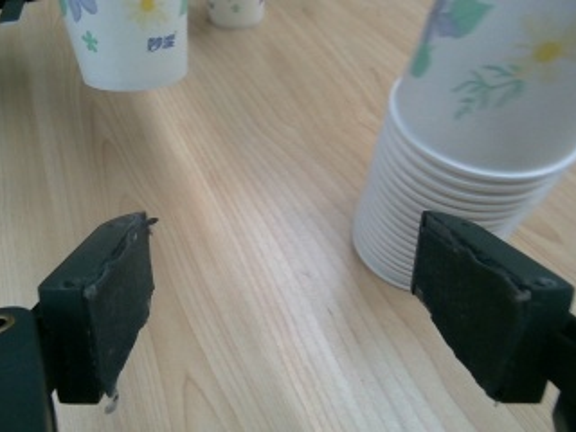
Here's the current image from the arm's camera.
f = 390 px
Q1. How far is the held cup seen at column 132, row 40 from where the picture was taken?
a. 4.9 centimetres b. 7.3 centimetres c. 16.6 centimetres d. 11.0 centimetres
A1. c. 16.6 centimetres

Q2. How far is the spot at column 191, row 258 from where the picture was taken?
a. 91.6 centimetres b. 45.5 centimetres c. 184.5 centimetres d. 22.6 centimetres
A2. d. 22.6 centimetres

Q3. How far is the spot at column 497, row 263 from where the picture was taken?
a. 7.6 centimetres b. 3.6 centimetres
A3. a. 7.6 centimetres

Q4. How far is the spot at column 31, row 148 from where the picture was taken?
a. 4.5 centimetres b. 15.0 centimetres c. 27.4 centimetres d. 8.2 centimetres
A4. c. 27.4 centimetres

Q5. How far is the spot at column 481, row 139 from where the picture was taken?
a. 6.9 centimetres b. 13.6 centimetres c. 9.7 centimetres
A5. b. 13.6 centimetres

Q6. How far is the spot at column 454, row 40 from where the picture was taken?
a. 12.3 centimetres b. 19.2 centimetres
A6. a. 12.3 centimetres

